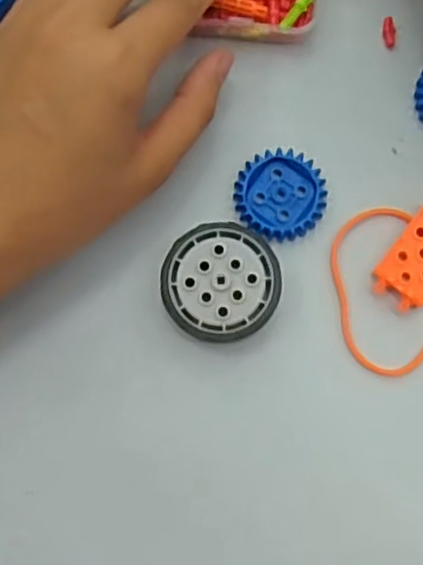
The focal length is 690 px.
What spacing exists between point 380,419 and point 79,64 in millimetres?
185

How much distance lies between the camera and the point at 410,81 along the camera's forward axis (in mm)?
307

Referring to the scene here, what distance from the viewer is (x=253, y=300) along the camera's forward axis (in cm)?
28.3

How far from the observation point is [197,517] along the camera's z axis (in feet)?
0.971

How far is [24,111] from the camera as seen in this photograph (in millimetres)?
243

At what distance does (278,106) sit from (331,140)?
0.028 metres

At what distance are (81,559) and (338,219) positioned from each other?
184mm

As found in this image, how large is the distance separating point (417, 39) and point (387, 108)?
0.034m

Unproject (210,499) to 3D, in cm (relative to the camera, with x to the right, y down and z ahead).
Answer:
(0.0, 9.4, 29.6)

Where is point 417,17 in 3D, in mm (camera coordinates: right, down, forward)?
(92, -119, 309)

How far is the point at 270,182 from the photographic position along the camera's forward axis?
0.299 m

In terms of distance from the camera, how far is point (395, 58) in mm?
308

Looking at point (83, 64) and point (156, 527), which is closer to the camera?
point (83, 64)

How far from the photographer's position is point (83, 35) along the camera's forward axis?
0.785ft

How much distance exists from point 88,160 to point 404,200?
0.139 m

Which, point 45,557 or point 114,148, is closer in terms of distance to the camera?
point 114,148

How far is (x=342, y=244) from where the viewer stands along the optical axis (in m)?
0.299

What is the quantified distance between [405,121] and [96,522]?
22.2cm

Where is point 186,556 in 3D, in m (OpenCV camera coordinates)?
(-0.011, 0.117, 0.294)

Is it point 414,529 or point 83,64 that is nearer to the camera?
point 83,64

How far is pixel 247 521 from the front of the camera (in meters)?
0.292
